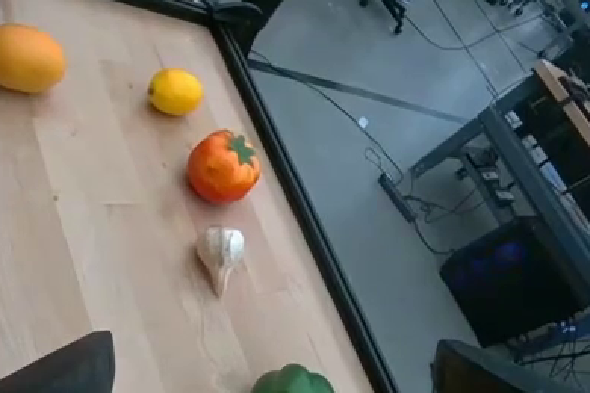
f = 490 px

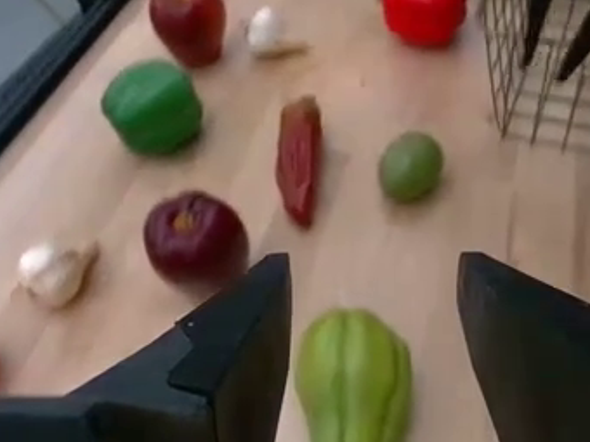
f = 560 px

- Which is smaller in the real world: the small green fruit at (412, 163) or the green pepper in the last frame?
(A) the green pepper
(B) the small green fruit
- (B)
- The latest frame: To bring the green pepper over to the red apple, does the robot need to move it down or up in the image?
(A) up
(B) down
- (A)
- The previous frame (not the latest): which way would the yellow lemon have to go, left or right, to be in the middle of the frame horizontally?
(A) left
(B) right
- (B)
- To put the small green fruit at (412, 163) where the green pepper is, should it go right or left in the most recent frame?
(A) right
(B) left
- (B)
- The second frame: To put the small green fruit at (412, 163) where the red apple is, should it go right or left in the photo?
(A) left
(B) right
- (A)
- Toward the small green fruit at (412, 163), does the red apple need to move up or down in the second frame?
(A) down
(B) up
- (A)
